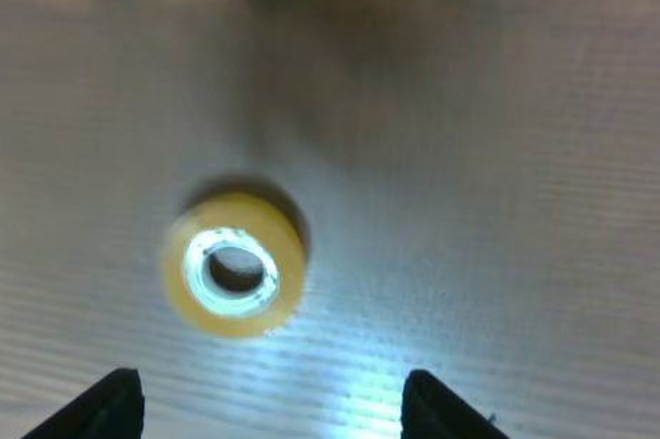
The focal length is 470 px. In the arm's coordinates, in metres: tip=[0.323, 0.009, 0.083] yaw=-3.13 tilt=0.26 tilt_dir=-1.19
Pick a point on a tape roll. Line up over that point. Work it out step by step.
Tape roll: pixel (236, 221)
Spot straight below the gripper: (285, 277)
Offset right in the picture ≈ -0.019 m
Offset up in the picture ≈ 0.020 m
Picture right, in the arm's axes = (cos(yaw), sin(yaw)) = (cos(-3.13), sin(-3.13)) = (-1.000, -0.012)
Picture up, in the arm's axes = (-sin(yaw), cos(yaw)) = (0.012, -1.000)
Move = offset right × picture right + offset up × picture up = -0.019 × (-1.000, -0.012) + 0.020 × (0.012, -1.000) = (0.019, -0.020) m
Target = tip + move = (0.323, 0.009) + (0.019, -0.020) = (0.342, -0.011) m
Distance to move = √(0.019² + (-0.020)²) = 0.028 m
Lined up before moving (within 0.02 m)? 0.028 ≥ 0.02, so no
